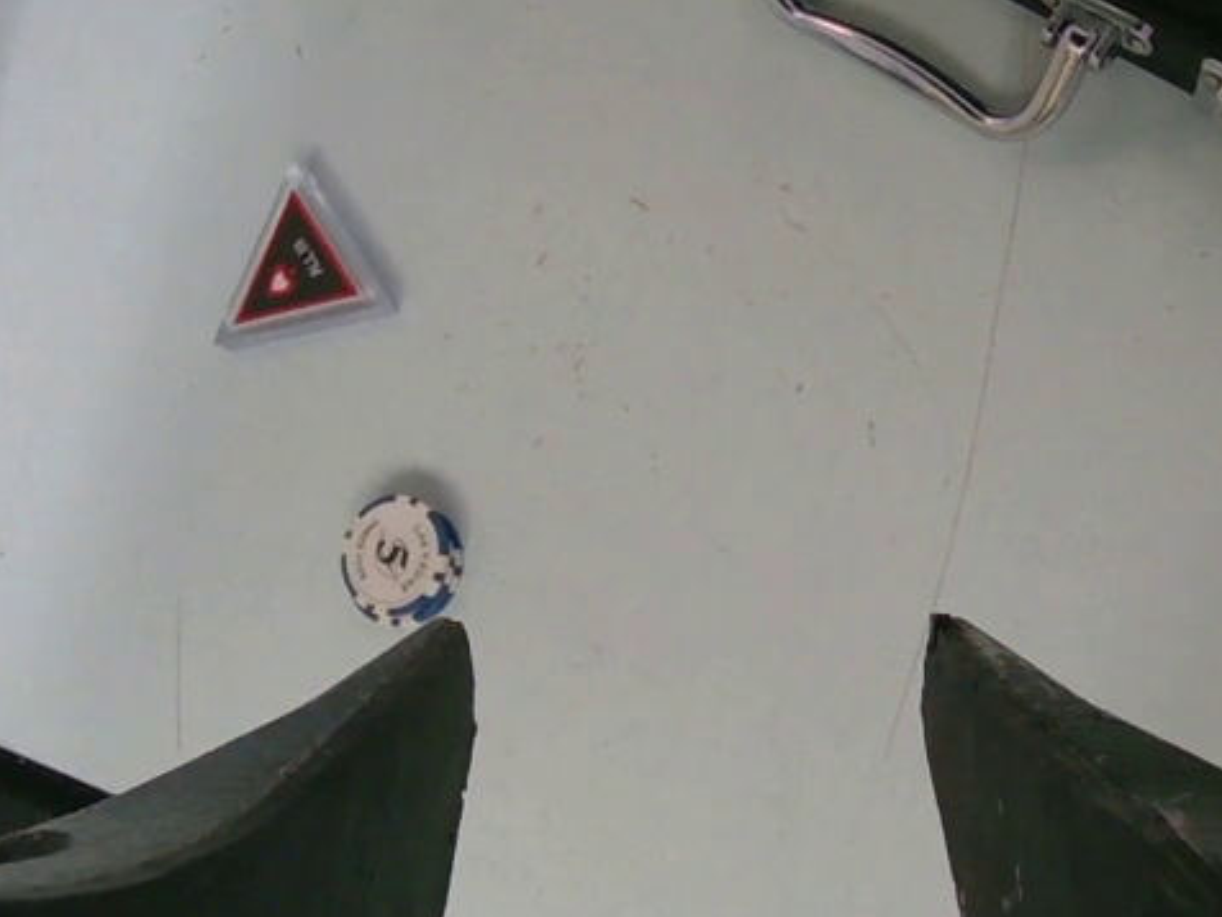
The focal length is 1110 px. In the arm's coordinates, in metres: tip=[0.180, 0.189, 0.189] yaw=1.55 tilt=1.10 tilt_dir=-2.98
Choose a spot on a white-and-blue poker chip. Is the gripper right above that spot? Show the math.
White-and-blue poker chip: pixel (399, 543)
Where the gripper would land: (918, 684)
Offset right in the picture ~ -0.165 m
Offset up in the picture ~ 0.048 m
Picture right, in the arm's axes = (cos(yaw), sin(yaw)) = (cos(1.55), sin(1.55)) = (0.021, 1.000)
Picture up, in the arm's axes = (-sin(yaw), cos(yaw)) = (-1.000, 0.021)
Move = offset right * picture right + offset up * picture up = -0.165 * (0.021, 1.000) + 0.048 * (-1.000, 0.021) = (-0.051, -0.164) m
Target = tip + move = (0.180, 0.189) + (-0.051, -0.164) = (0.129, 0.025) m
Distance to move = sqrt((-0.051)**2 + (-0.164)**2) = 0.172 m
Lined up (within 0.02 m)? 0.172 >= 0.02, so no
